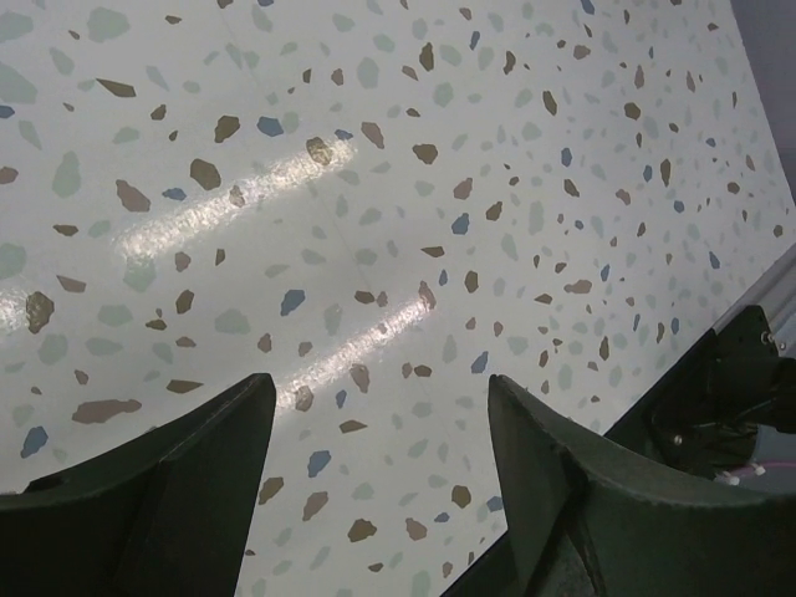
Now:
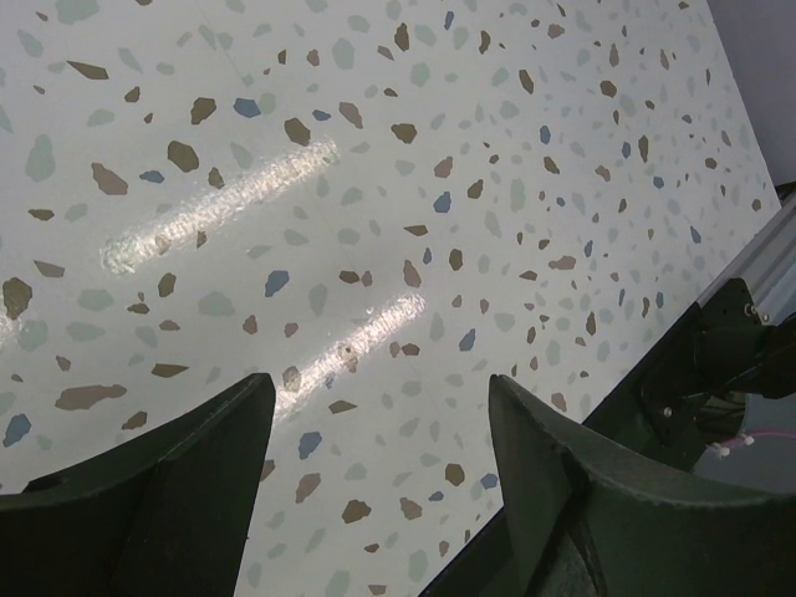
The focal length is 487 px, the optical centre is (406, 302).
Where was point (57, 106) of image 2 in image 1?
[85, 123]
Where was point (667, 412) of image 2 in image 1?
[677, 440]
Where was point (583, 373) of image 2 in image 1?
[594, 398]
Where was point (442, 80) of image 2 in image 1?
[465, 100]
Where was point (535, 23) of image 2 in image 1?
[561, 43]
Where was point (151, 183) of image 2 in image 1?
[173, 200]
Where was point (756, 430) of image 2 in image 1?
[768, 460]
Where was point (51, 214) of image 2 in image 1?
[75, 230]
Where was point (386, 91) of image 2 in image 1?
[408, 111]
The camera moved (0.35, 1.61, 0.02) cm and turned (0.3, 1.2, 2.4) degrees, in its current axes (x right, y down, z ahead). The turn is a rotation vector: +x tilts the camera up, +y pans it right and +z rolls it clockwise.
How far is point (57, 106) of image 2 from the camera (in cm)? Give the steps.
Same point in image 1: (85, 123)
Lens distortion: small
Without the rotation = (85, 123) rotated by (-0.3, -1.2, -2.4) degrees = (63, 137)
Disparity in y = 137 - 106 = 31 px
Pixels from centre = 137 - 302 = -165 px
Depth = (focal length × move down - pixels from centre × move ahead) / disparity = (487 × 1.61 - (-165) × 0.02) / 31 = (784.07 - (-3.3)) / 31 = 787.37 / 31 = 25.4 cm
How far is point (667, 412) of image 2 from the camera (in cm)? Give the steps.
Same point in image 1: (677, 440)
Lens distortion: small
Without the rotation = (677, 440) rotated by (-0.3, -1.2, -2.4) degrees = (670, 430)
Disparity in y = 430 - 412 = 18 px
Pixels from centre = 430 - 302 = 128 px
Depth = (focal length × move down - pixels from centre × move ahead) / disparity = (487 × 1.61 - 128 × 0.02) / 18 = (784.07 - 2.56) / 18 = 781.51 / 18 = 43.4 cm
